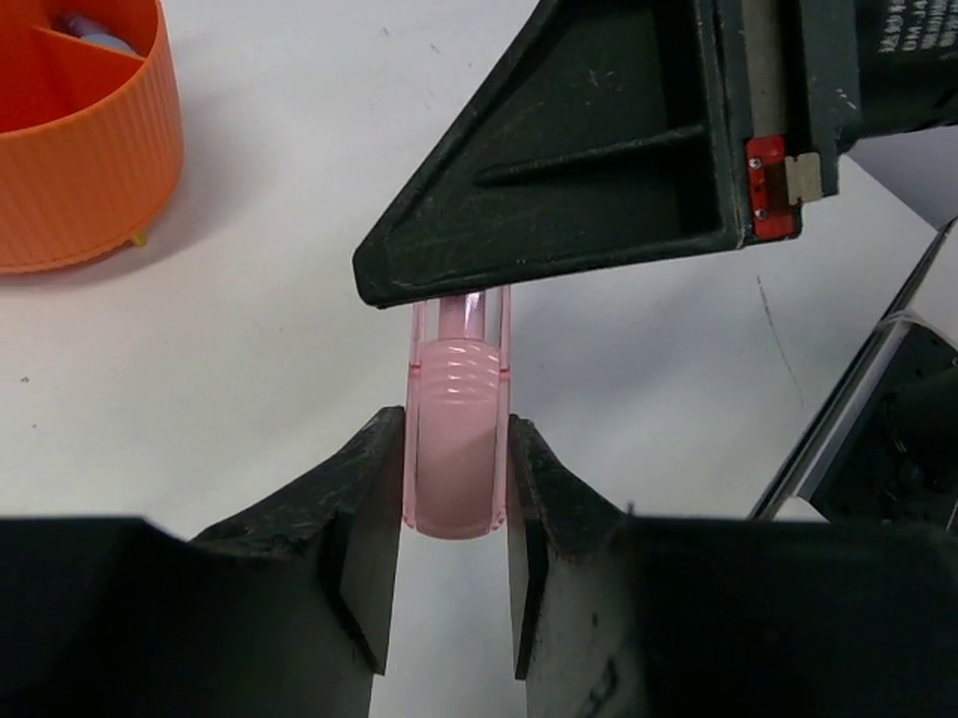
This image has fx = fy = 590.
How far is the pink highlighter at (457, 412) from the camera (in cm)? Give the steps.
Physical span ≈ 2.5 cm
Edges: (408, 411), (508, 414)
Span in the image = √((508 - 408)² + (414 - 411)²) = 100 px
Distance = focal length · physical span / span in the image = 590 · 2.5 / 100 = 14.8 cm
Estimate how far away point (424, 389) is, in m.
0.15
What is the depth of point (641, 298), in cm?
37.3
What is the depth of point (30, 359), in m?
0.26
